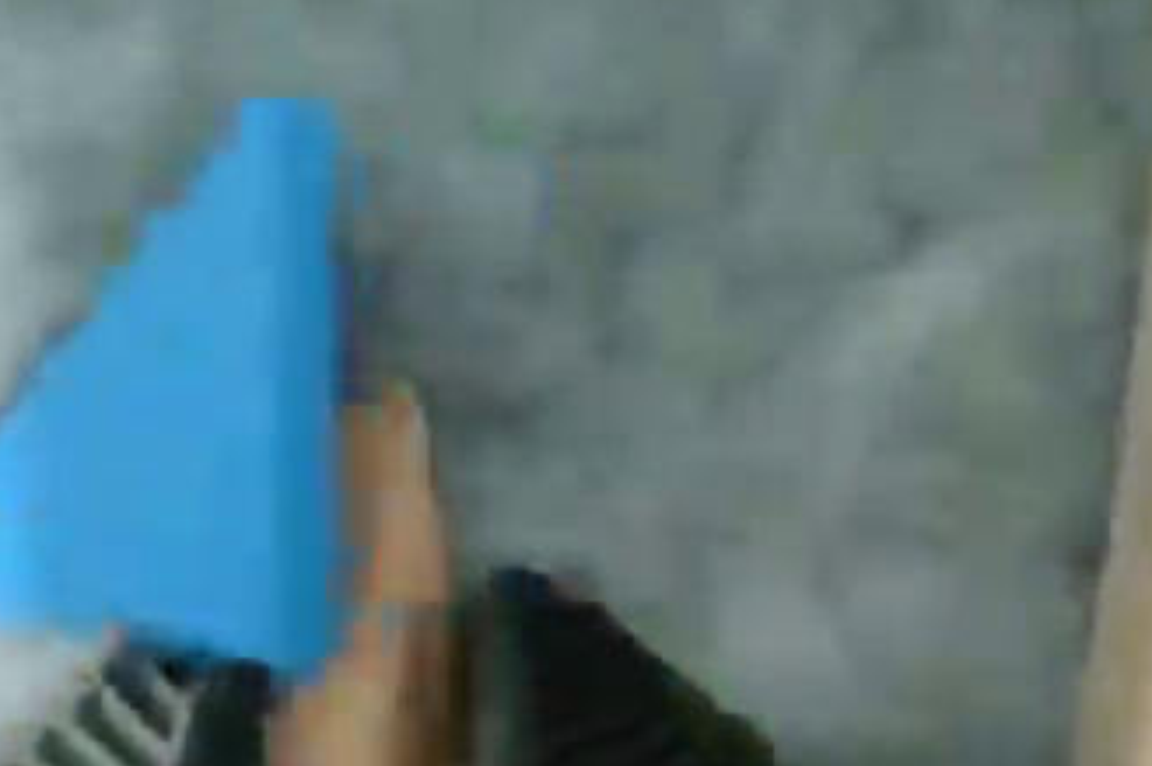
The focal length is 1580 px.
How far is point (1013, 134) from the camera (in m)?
0.105
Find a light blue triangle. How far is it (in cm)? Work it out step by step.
Pixel: (152, 487)
Edges: (121, 626), (203, 168)
Size in pixels = sqrt((203 - 121)^2 + (626 - 168)^2) = 465 px
Physical size: about 3.2 cm
Distance = focal length * physical size / size in pixels = 1580 * 3.2 / 465 = 10.9 cm
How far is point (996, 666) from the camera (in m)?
0.122
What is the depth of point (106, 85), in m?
0.101
